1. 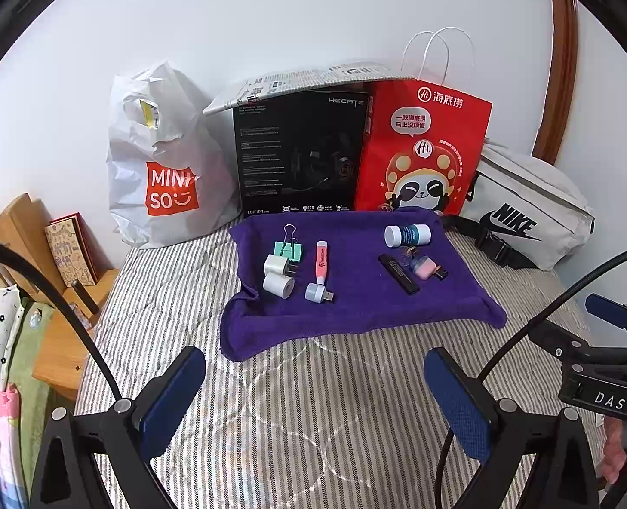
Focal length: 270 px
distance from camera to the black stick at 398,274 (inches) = 14.6
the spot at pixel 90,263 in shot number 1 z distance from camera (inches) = 21.7
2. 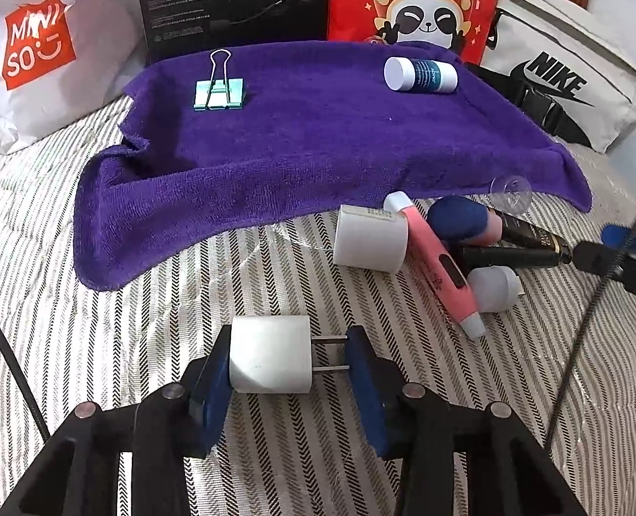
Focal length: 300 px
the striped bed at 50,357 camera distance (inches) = 4.1
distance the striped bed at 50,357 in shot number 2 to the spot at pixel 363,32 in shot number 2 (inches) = 15.9
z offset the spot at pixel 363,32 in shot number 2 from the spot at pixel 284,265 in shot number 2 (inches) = 5.0
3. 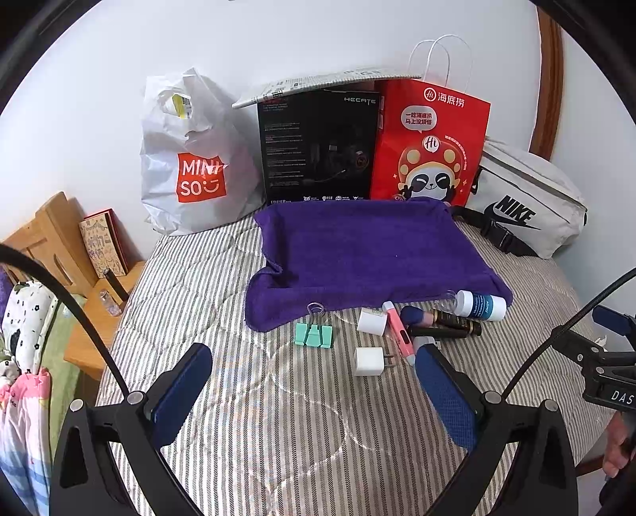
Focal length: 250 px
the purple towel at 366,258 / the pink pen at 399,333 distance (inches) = 5.5
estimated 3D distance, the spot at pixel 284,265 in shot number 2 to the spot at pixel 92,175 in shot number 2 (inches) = 4.5
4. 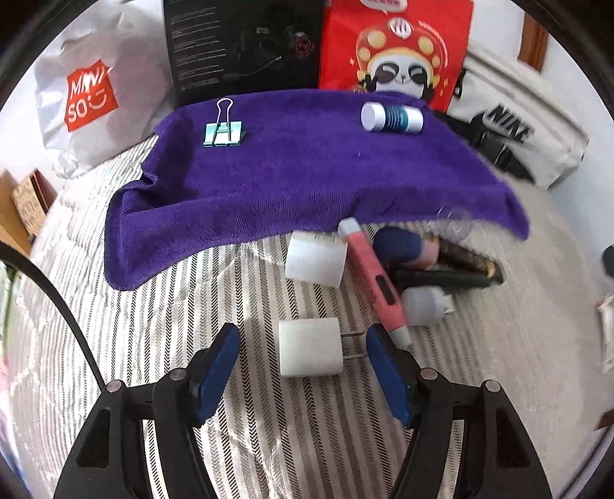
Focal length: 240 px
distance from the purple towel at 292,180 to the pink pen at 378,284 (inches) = 4.4
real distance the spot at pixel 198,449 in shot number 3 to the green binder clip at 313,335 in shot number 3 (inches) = 7.3
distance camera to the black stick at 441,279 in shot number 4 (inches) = 4.8
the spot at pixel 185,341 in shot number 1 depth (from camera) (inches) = 11.6
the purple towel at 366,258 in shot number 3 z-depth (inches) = 14.4
